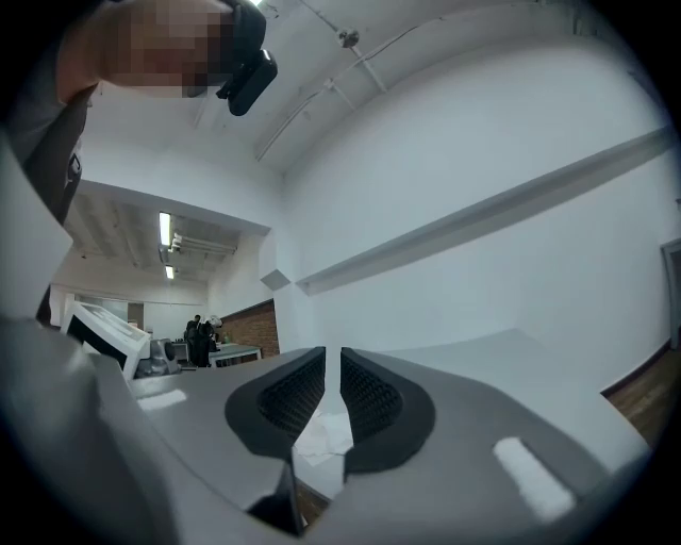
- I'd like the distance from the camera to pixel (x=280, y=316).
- Depth: 1.67 m.
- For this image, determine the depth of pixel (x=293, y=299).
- I'd estimate 1.55 m.
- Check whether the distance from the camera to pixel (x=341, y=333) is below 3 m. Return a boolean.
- True
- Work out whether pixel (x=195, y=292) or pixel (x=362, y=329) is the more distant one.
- It would be pixel (x=195, y=292).
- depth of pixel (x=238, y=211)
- 1.44 m from the camera.
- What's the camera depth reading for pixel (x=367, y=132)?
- 1.21 m.
